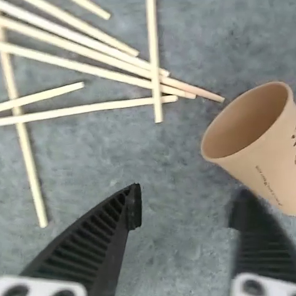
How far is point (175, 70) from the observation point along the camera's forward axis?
9.06 inches

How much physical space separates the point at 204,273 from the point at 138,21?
0.232 meters

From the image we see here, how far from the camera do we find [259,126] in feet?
0.748

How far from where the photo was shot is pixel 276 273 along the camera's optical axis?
7.9 centimetres

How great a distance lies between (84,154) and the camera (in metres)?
0.241

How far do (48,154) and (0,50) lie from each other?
0.286ft

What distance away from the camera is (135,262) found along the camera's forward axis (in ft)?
0.862

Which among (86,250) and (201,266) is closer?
(86,250)

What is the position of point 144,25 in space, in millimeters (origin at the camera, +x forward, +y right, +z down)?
(224, -3, -96)

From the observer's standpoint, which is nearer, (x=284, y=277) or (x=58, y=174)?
(x=284, y=277)

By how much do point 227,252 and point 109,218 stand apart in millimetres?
195

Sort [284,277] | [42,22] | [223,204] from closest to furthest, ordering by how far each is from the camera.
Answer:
[284,277] → [42,22] → [223,204]

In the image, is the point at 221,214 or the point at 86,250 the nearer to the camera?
the point at 86,250

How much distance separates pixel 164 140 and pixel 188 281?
141 mm

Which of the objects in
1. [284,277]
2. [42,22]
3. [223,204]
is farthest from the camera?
[223,204]

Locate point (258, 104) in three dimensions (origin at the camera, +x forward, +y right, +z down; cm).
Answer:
(22.1, 8.8, -3.4)

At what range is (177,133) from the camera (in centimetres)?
24.0

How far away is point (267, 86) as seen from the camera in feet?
0.675

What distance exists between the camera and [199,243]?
261 mm

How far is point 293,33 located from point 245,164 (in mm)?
129

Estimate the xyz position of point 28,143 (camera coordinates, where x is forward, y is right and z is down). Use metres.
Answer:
(0.235, -0.096, -0.004)

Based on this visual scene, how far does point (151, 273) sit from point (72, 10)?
0.235 metres

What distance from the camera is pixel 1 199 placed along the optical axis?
0.247 metres
